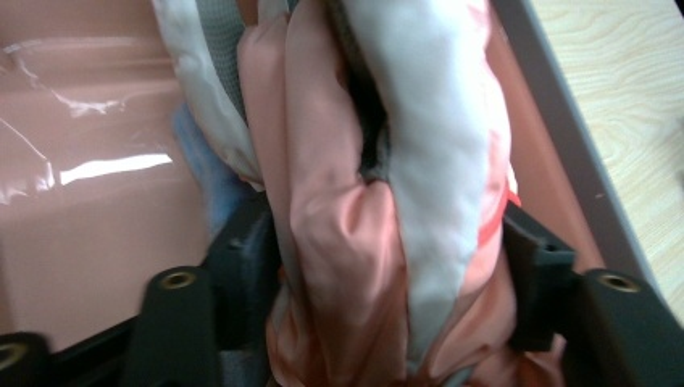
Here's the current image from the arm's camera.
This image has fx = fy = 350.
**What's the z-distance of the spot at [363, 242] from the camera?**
6.3 centimeters

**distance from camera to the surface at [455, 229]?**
6.4 centimeters

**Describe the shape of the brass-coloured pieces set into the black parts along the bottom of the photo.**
They are round and ring-like, with dark centres.

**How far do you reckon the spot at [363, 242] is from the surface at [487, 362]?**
4.0 centimeters

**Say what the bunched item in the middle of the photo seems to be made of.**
It seems to be made of smooth, satiny fabric.

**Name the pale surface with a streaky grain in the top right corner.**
a wood-grain tabletop

